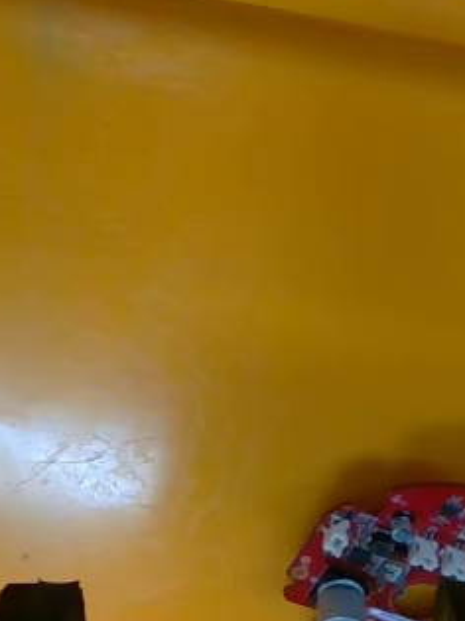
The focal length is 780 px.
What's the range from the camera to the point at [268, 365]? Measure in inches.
9.2
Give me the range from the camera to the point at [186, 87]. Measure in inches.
7.9
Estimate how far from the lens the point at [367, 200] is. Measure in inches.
8.3
